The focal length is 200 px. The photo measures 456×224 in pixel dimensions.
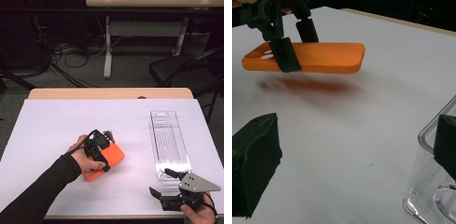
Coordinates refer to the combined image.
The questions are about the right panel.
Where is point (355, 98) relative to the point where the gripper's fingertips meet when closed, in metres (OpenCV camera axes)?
(0.009, -0.024, 0.156)

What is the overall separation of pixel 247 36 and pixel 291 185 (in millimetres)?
423

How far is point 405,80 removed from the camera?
0.301 meters

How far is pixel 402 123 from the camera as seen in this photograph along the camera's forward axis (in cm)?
23.0

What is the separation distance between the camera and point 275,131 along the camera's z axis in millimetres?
85

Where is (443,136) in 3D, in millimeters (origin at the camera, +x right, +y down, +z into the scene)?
(43, 11, 89)

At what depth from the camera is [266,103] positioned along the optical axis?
26.5 centimetres

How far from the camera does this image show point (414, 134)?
21.7 centimetres

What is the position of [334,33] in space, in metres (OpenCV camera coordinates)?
(-0.023, -0.183, 0.470)

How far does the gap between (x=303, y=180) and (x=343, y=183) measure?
35mm

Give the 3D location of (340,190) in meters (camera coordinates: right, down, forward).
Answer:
(-0.003, 0.065, 0.168)

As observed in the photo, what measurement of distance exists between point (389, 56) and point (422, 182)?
0.913 ft

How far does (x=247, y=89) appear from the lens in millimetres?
292

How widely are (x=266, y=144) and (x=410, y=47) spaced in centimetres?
38.5

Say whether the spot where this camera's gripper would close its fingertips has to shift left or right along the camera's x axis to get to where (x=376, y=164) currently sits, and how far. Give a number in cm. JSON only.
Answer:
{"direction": "right", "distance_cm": 2.4}

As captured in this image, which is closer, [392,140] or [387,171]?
[387,171]

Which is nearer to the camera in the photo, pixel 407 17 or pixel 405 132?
pixel 405 132

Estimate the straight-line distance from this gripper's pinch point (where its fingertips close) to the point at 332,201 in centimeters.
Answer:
8.2

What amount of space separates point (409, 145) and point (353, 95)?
103 millimetres

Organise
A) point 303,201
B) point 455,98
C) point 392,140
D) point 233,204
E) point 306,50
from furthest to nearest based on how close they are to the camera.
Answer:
point 306,50 > point 392,140 > point 303,201 > point 455,98 > point 233,204

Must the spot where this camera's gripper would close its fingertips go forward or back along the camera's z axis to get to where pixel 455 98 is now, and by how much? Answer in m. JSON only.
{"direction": "forward", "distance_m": 0.028}

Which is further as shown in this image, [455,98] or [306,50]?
[306,50]

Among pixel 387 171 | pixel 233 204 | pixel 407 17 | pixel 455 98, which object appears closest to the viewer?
pixel 233 204

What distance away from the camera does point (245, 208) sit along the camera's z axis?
6.4cm

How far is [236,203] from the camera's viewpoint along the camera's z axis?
0.063 metres

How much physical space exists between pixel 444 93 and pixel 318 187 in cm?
20.6

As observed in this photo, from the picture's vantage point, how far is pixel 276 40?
0.208 meters
